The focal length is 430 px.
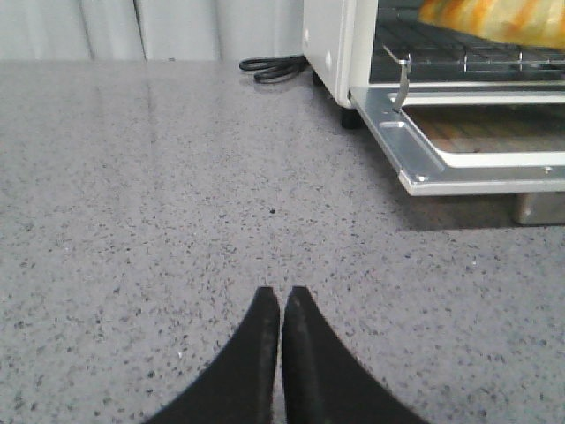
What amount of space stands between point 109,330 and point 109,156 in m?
0.181

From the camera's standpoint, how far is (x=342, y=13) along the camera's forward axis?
335mm

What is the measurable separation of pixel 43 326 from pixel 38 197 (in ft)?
0.396

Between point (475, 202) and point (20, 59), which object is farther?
point (20, 59)

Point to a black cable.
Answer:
[271,69]

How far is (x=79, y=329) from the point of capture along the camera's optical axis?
0.188 m

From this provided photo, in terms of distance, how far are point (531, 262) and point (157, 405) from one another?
19.4 cm

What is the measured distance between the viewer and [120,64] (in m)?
0.579

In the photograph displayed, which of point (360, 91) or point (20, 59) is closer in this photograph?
point (360, 91)

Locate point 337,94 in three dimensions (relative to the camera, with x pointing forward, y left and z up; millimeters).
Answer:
(361, -45, 83)

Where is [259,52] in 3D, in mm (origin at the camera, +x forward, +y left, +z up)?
(619, 33, 201)

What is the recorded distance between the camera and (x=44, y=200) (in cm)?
28.0

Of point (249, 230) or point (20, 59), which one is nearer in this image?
point (249, 230)

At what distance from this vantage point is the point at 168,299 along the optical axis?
20.4 centimetres

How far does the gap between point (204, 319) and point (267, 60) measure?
43.8cm

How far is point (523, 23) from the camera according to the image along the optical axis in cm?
32.8

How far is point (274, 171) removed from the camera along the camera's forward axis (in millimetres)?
317

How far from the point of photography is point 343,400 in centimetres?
6.6
